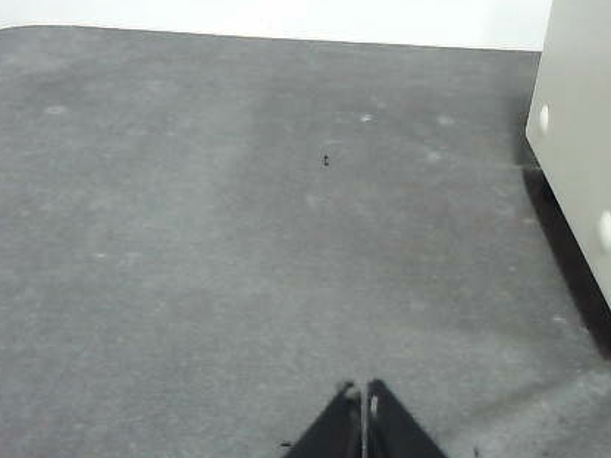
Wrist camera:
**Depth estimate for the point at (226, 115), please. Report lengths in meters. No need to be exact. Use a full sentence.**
The range from the camera to the point at (226, 115) is 0.52 meters.

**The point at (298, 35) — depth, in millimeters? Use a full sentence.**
The point at (298, 35) sits 688 millimeters from the camera.

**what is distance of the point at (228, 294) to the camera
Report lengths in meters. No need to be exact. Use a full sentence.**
Seen from the camera, the point at (228, 294) lies at a depth of 0.33 meters.

